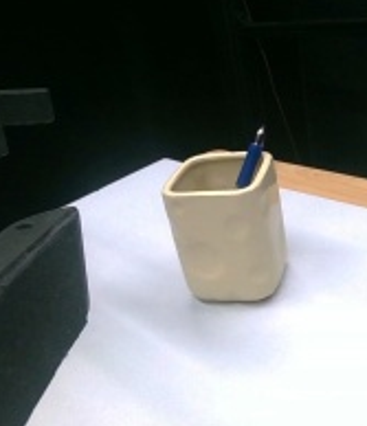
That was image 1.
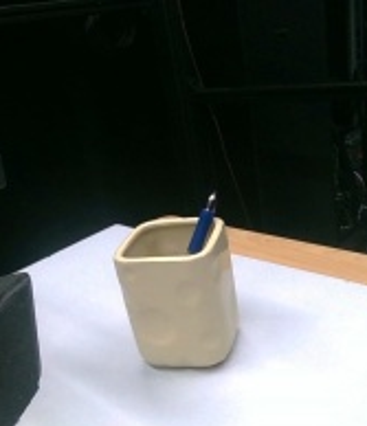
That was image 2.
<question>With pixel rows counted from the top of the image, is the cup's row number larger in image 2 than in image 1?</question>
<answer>Yes</answer>
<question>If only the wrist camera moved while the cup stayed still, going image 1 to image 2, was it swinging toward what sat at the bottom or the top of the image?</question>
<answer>The top</answer>
